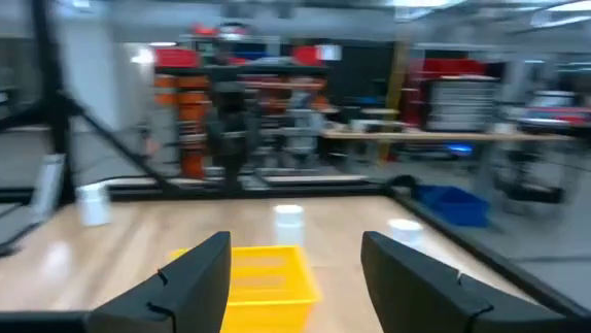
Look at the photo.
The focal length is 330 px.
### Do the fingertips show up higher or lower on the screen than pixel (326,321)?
The fingertips are higher in the 2D image.

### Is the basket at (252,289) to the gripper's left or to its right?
The answer is left.

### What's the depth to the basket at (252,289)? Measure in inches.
The depth is 15.8in.

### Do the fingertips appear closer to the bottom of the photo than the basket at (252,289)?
No.

